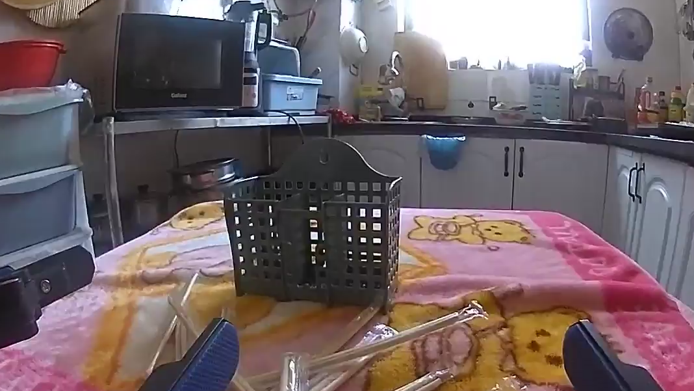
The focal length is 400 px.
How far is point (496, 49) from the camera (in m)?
2.142
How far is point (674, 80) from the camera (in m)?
1.727
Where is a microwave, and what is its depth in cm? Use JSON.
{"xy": [140, 63], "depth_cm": 79.6}
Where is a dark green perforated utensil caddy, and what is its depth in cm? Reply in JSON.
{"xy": [313, 230], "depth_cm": 38.1}
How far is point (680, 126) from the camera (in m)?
0.990
